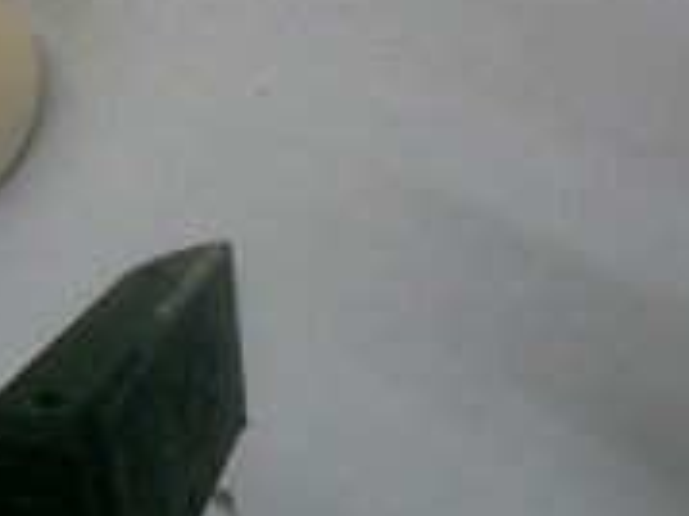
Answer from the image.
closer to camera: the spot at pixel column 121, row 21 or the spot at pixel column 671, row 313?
the spot at pixel column 671, row 313

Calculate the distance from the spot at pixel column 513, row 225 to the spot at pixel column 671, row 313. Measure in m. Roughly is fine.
0.03 meters

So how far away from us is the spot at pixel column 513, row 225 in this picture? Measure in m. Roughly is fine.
0.15 meters

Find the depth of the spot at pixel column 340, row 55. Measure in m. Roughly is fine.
0.18 meters

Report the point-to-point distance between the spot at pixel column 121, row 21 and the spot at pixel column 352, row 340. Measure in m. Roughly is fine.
0.10 meters

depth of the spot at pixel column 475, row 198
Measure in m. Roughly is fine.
0.16 meters

